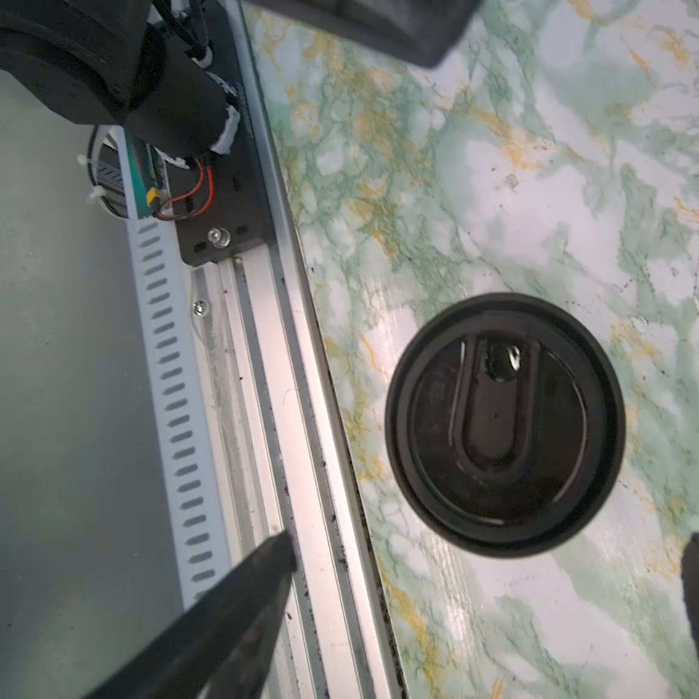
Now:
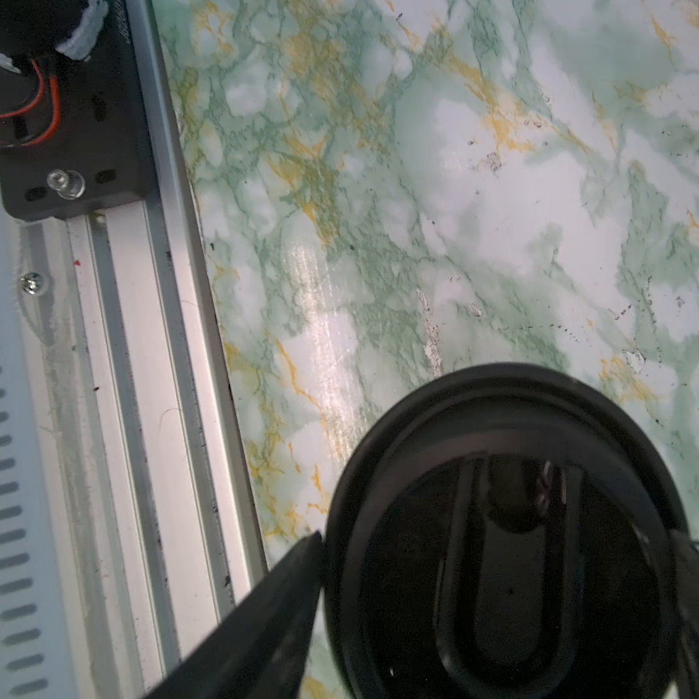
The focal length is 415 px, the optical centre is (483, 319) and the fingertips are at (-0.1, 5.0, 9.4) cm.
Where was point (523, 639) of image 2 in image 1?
[503, 442]
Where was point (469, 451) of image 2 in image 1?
[470, 330]
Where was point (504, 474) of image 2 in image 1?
[497, 355]
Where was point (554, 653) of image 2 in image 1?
[522, 448]
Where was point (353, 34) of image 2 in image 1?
[401, 104]
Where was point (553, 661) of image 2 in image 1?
[521, 453]
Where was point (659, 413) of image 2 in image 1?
[664, 365]
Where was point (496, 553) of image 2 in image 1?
[488, 394]
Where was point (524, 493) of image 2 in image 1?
[510, 366]
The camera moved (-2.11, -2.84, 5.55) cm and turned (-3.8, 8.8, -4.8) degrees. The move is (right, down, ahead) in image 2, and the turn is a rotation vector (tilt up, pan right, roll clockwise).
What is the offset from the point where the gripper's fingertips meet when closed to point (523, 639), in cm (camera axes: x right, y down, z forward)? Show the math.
In image 1: (503, 442)
Lens distortion: small
Without the rotation = (503, 442) rotated by (3.8, -8.8, 4.8) degrees = (430, 412)
Parallax in y = 412 - 639 = -227 px
Pixels from centre = 412 - 319 = 93 px
Depth = (focal length * move down - pixels from centre * move ahead) / parallax = (415 * (-2.84) - 93 * 5.55) / (-227) = (-1178.6 - 516.15) / (-227) = -1694.75 / (-227) = 7.5 cm
Right of the camera ~ 0.7 cm
Down from the camera ~ 5.4 cm
Offset = (right, down, depth) - fingertips = (0.7, 5.4, 7.5) - (-0.1, 5.0, 9.4) = (0.8, 0.4, -1.9) cm
If I closed now, would that point be between the fingertips? yes
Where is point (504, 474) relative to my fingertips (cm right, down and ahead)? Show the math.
In image 1: (497, 355)
Lens distortion: small
Without the rotation = (497, 355) rotated by (3.8, -8.8, 4.8) degrees = (431, 326)
Parallax in y = 326 - 474 = -148 px
Pixels from centre = 326 - 319 = 7 px
Depth = (focal length * move down - pixels from centre * move ahead) / parallax = (415 * (-2.84) - 7 * 5.55) / (-148) = (-1178.6 - 38.85) / (-148) = -1217.45 / (-148) = 8.2 cm
Right of the camera ~ 0.4 cm
Down from the camera ~ 2.9 cm
Offset = (right, down, depth) - fingertips = (0.4, 2.9, 8.2) - (-0.1, 5.0, 9.4) = (0.5, -2.1, -1.2) cm
If I closed now, would that point be between the fingertips? no
